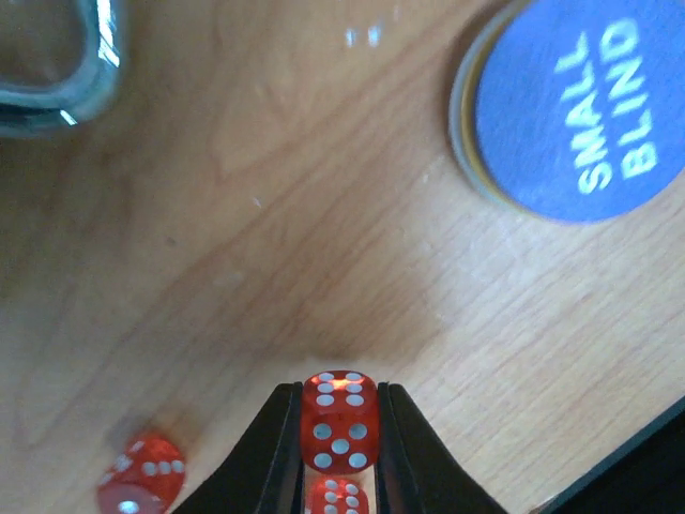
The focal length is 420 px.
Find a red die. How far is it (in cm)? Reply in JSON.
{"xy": [338, 425], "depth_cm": 8.4}
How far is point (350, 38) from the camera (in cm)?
8.9
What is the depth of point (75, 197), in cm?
9.8
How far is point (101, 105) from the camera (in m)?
0.085
